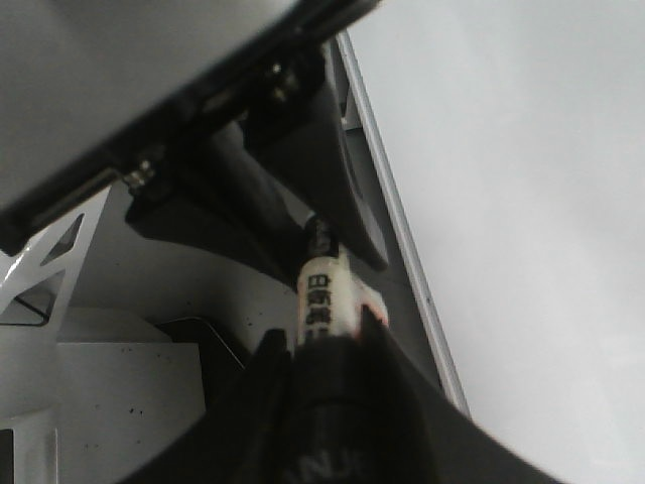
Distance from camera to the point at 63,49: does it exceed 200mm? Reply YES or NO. NO.
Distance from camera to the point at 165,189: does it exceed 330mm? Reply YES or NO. NO.
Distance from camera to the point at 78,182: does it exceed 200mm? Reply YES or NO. NO.
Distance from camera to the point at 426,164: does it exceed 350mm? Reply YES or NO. YES.
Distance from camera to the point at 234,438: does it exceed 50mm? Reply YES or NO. YES.
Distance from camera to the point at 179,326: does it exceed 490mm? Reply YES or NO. YES.
